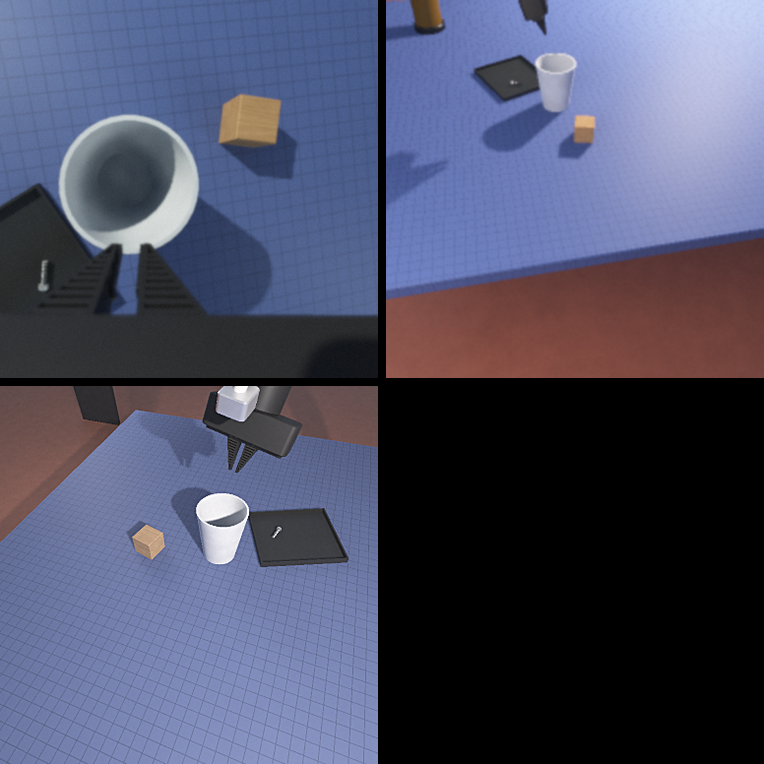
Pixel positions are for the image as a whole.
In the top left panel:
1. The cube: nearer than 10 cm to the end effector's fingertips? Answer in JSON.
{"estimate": false}
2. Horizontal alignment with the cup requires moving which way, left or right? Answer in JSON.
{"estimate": "left"}
